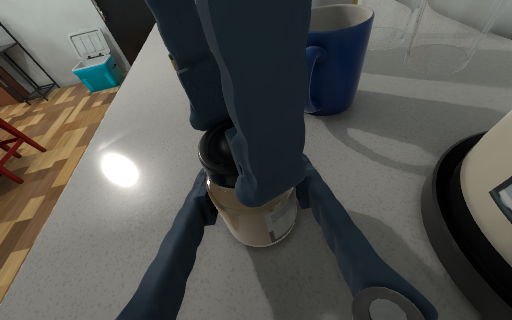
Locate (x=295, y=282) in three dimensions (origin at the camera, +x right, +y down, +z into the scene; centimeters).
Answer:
(2.7, 8.5, 14.7)

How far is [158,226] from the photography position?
0.638 ft

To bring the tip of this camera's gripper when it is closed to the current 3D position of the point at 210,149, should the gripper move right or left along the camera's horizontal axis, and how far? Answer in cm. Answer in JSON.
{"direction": "left", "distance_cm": 2.4}

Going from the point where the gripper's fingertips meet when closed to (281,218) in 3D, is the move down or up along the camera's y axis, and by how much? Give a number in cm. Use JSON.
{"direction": "down", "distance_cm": 2.5}

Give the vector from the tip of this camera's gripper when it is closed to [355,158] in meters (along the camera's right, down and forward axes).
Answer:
(0.100, -0.015, 0.033)

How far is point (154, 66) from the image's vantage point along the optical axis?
0.459 meters

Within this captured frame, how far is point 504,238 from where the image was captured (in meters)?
0.109

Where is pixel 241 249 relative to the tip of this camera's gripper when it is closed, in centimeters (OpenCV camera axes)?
(-1.0, 5.7, -0.8)

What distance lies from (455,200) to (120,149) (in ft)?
1.133

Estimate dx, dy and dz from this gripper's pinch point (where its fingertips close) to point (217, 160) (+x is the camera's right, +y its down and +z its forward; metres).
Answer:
(-0.019, -0.014, -0.063)

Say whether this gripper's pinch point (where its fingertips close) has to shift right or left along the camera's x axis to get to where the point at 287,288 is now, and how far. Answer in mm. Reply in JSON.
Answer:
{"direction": "right", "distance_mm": 23}

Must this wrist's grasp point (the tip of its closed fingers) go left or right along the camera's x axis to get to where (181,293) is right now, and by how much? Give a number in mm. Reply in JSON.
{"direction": "left", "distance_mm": 33}

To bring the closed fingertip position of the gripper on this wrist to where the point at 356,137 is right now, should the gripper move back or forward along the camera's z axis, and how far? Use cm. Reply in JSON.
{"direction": "forward", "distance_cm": 5.1}

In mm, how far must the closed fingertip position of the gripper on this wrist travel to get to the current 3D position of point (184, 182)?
89

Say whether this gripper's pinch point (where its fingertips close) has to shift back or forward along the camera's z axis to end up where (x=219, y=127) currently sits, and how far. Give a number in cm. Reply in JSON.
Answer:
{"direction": "back", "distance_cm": 4.5}

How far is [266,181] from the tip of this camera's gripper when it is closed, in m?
0.097

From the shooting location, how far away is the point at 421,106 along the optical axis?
24.2 centimetres

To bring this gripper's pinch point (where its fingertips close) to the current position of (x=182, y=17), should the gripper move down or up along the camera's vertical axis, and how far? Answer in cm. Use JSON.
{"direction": "up", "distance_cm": 8.3}

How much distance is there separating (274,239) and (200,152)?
0.281 feet
